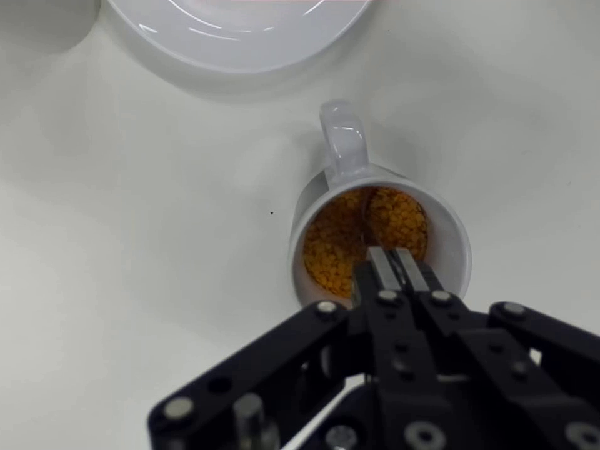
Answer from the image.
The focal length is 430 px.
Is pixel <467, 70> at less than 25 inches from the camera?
Yes.
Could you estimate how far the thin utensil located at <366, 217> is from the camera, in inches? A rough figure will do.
~10 inches.
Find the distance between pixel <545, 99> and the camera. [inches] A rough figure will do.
~11 inches.
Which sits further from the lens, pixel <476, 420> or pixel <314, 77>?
Pixel <314, 77>.
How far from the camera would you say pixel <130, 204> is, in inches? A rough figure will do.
~12 inches.
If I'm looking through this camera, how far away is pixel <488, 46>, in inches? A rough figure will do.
~11 inches.
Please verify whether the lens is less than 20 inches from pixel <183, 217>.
Yes.
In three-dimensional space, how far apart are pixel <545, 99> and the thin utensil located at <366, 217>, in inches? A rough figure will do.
~6 inches.
